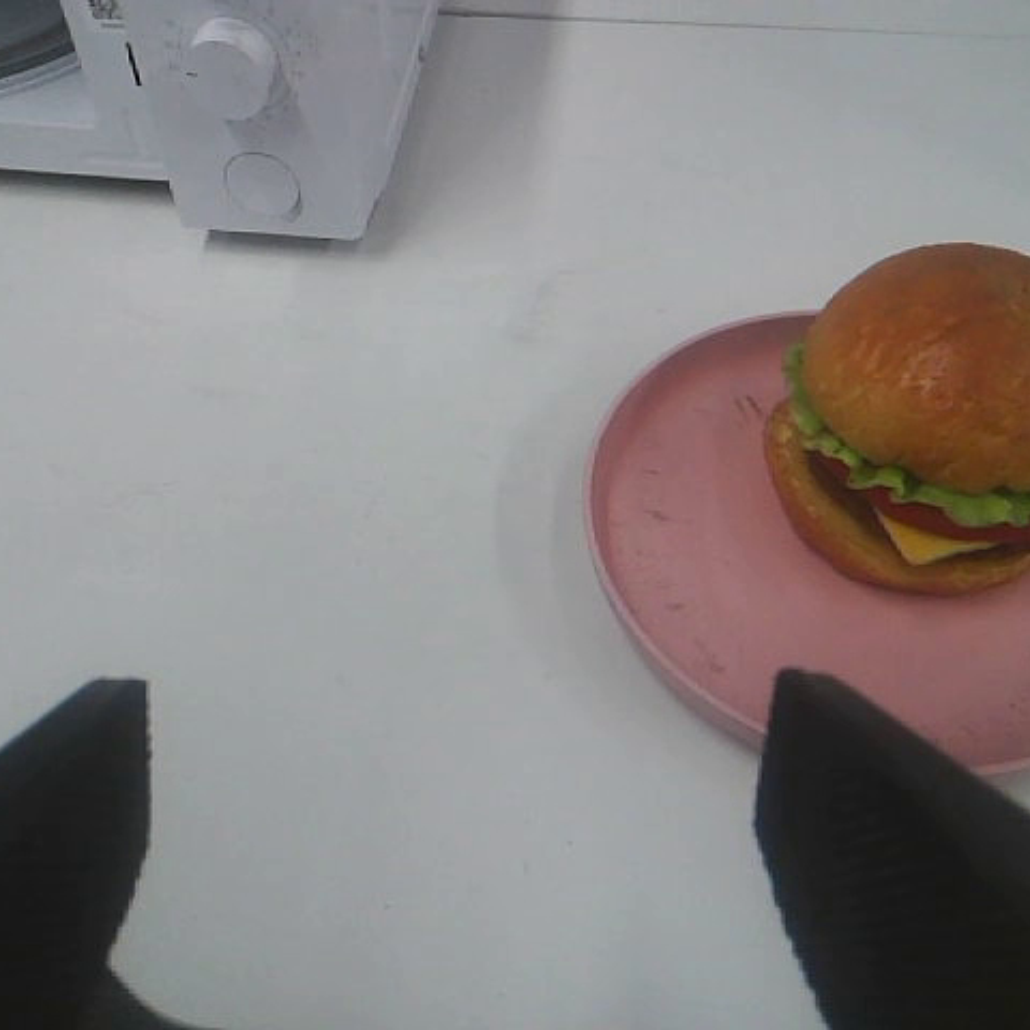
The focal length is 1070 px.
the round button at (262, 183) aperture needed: 0.033 m
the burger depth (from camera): 0.344 m
